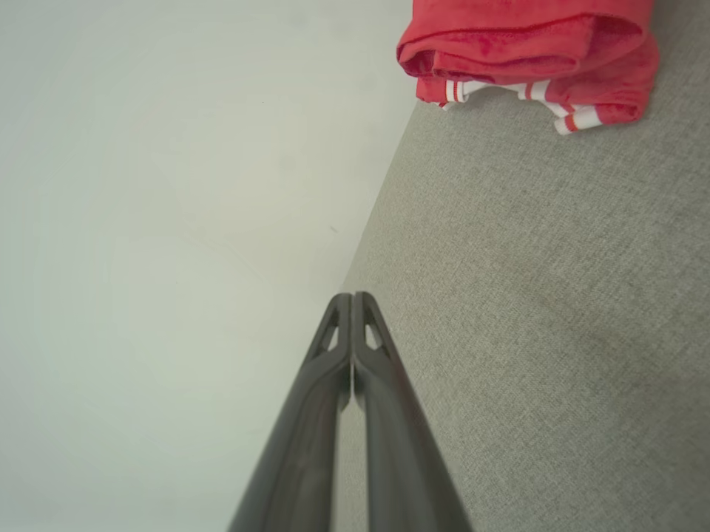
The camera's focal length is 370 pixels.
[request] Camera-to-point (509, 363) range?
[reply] ~7 in
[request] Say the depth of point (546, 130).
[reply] ~8 in
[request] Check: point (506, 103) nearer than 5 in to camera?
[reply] nope
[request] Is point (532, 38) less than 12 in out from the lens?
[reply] yep
